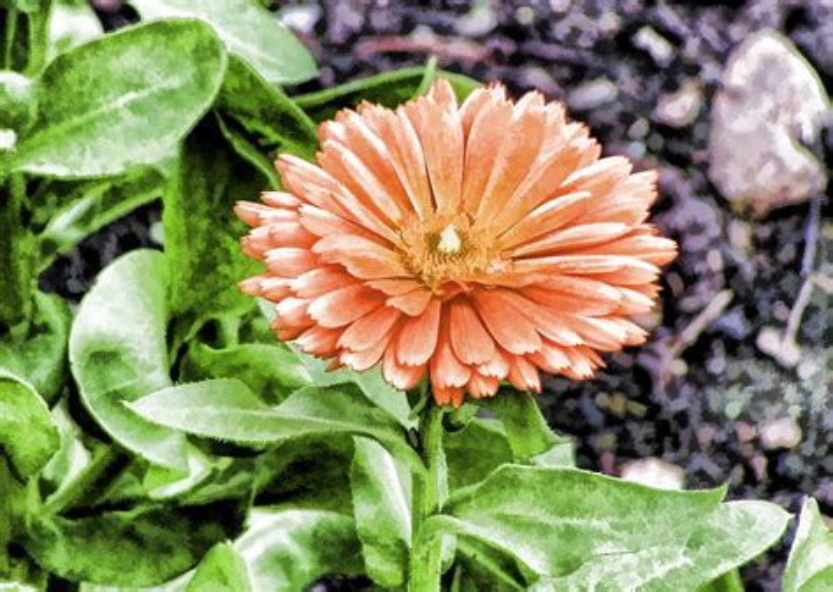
Camera distance of the yellow flower center? (in meters) No need to be exact.
Approx. 0.33 meters.
Estimate depth: the small rock at (654,473). (in meters) No need to be exact.
Approx. 0.44 meters.
How far is the small rock at (654,473) to the yellow flower center at (445,250)? (in meters) No need to be exact.
Approx. 0.13 meters.
Does the green stem at (81,482) lie farther from the camera than the broad green leaf at (570,515)? Answer yes or no.
Yes.
How much distance separates the camera from the orange flower? (in meters) No need to be exact.
Approx. 0.33 meters.
how far between the green stem at (81,482) and the broad green leaf at (570,515)
(in meters) No need to be exact.
Approx. 0.10 meters.
